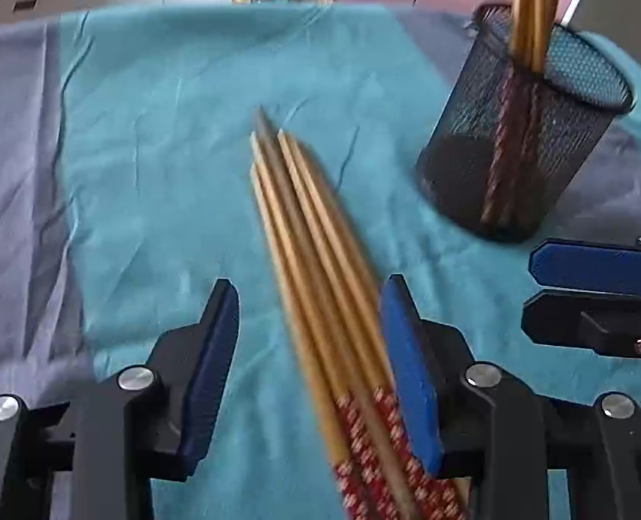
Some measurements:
depth to pixel (264, 105) (centimeters) = 25
pixel (34, 341) or pixel (187, 109) farther away = pixel (187, 109)
pixel (264, 105) / pixel (187, 109) distance (centimeters) = 4
